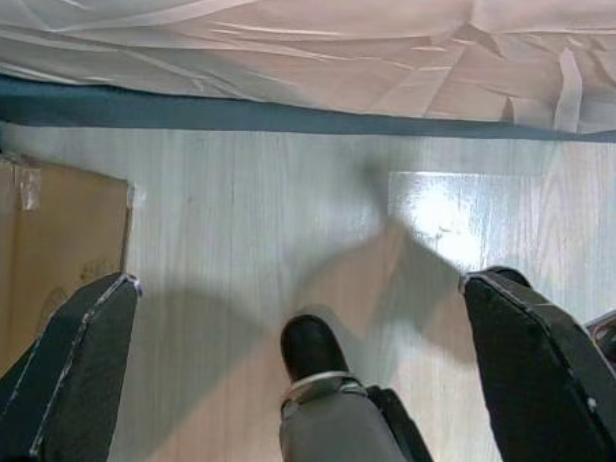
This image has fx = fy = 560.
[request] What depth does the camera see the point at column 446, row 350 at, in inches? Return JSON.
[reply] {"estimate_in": 26.9}
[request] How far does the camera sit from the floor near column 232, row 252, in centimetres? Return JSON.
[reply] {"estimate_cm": 65.6}
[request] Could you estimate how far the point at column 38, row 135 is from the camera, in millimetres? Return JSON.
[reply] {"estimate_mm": 634}
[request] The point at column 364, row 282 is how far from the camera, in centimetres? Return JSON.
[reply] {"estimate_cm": 66.8}
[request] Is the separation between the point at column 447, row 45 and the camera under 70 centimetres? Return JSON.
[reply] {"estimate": true}
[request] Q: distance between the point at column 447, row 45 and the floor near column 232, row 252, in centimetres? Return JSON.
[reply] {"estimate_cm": 40.6}
